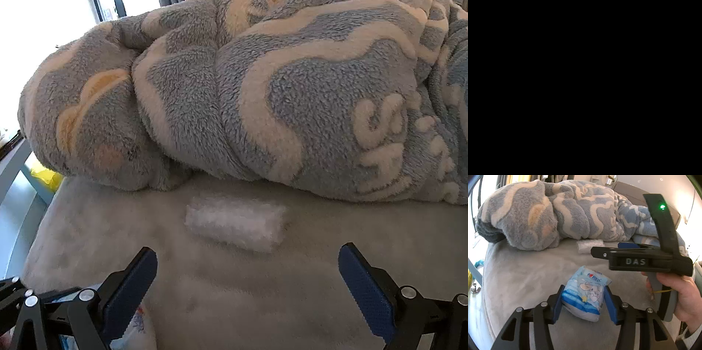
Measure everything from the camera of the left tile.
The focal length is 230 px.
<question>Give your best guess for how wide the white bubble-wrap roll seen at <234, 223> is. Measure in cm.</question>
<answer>Approximately 3.1 cm.</answer>
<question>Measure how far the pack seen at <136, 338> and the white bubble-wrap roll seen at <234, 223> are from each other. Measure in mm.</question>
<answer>Approximately 94 mm.</answer>
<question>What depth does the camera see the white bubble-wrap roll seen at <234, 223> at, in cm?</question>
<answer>About 13.8 cm from the camera.</answer>
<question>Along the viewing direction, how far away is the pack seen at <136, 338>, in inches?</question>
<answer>The depth is 3.7 in.</answer>
